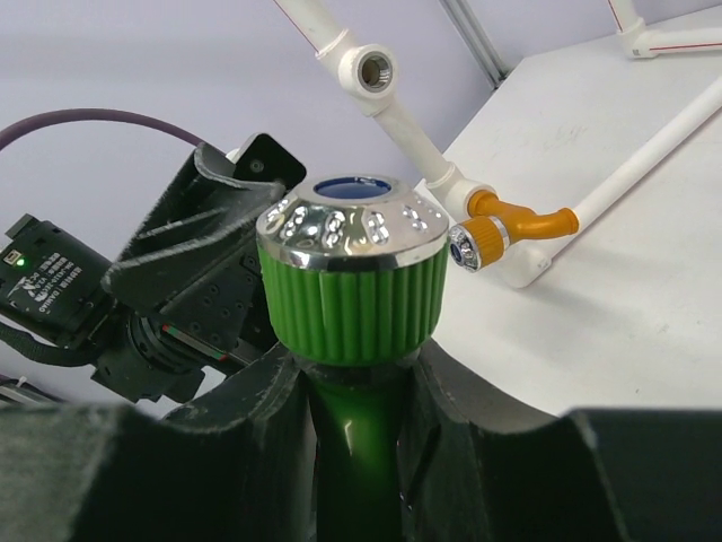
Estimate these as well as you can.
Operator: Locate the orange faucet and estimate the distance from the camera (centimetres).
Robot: (512, 229), 32.4 cm
